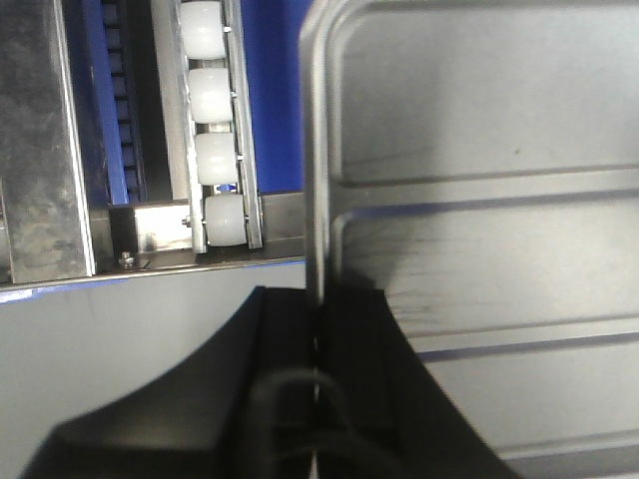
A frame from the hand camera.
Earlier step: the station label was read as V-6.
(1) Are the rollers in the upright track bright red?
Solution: No, the rollers in the track are white.
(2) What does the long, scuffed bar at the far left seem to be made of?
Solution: Bare metal
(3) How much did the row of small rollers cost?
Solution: Can't tell from the photo
(4) the tray at pixel (479, 200) or pixel (368, 448) nearer to camera
Solution: Pixel (368, 448)
(5) Are the camera and pixel (315, 164) separated by more than 5 centimetres?
Solution: Yes
(6) Say how far pixel (474, 354) is from the tray at pixel (479, 200). (Unit: cm)
Solution: 4.4 centimetres
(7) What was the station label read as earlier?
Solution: V-6
(8) Compute the norm of the vector from pixel (315, 164) to pixel (491, 310). (Unit: cm)
Solution: 6.2 centimetres
